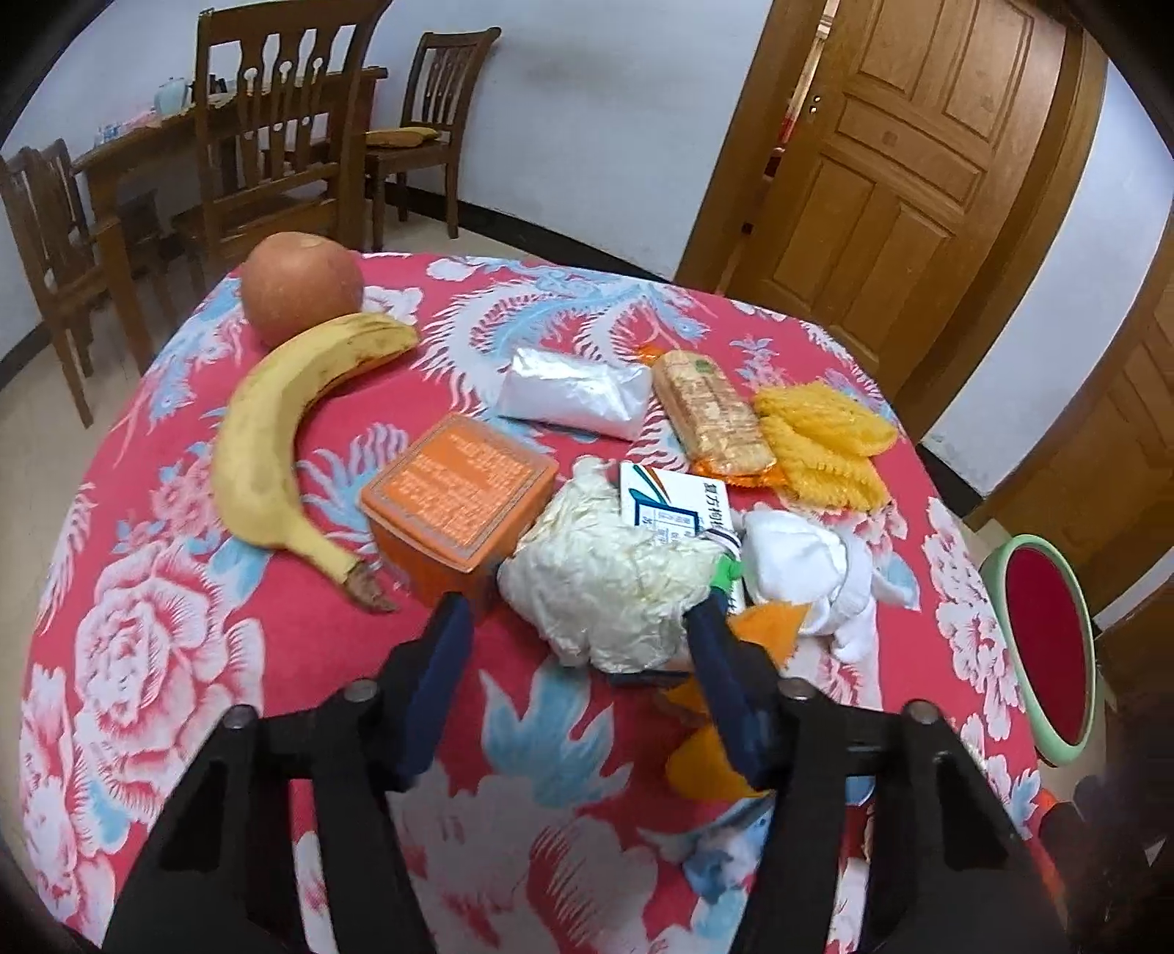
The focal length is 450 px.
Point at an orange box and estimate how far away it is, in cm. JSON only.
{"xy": [450, 508], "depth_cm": 12.6}
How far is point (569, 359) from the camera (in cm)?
20.4
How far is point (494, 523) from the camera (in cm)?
12.6
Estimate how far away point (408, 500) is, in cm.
12.5
